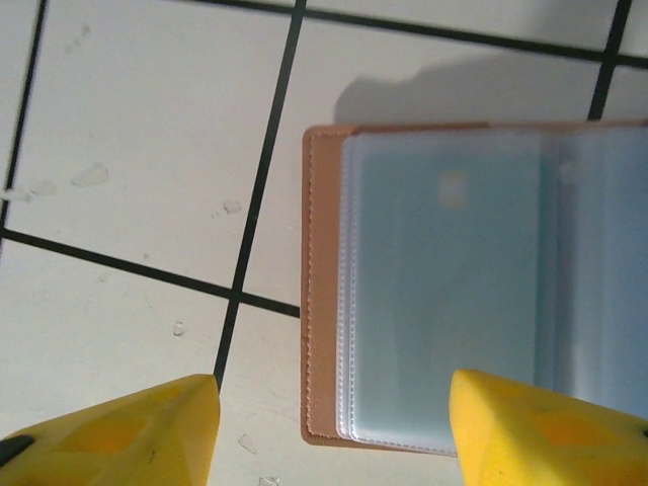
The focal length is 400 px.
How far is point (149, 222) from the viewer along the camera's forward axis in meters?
0.145

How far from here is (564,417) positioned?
6.9 cm

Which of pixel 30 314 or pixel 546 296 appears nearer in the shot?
pixel 546 296

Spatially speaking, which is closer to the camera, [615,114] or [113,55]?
[615,114]

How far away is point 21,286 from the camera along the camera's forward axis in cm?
15.4

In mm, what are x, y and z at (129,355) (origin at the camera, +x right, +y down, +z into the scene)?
(-72, 40, 147)

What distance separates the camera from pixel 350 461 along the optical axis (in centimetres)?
13.4

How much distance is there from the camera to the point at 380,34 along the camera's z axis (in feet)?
0.431

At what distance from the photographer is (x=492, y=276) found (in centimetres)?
11.9

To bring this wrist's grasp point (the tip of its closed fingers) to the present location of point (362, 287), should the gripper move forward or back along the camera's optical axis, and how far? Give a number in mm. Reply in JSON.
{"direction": "forward", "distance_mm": 32}

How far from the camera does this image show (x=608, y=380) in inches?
4.56

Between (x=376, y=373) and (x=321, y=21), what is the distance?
4.62 inches

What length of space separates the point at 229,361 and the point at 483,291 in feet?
0.290

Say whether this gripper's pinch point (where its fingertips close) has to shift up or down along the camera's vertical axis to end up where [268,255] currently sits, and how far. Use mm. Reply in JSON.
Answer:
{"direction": "up", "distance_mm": 31}

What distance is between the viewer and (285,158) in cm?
13.7

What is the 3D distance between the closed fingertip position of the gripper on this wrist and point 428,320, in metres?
0.044

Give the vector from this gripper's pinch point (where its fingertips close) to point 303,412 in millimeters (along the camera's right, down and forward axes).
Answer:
(-9, 21, 39)

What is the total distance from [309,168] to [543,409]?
9.5 centimetres

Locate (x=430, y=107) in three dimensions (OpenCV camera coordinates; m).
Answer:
(0.035, -0.045, 0.129)

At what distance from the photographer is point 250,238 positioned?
0.139m

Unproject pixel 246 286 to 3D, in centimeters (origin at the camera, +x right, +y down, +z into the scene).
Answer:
(-2.7, 1.4, 14.0)

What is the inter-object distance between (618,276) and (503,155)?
4.8 cm

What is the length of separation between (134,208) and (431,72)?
0.114 m

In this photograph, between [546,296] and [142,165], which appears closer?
[546,296]

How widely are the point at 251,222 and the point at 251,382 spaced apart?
0.183ft
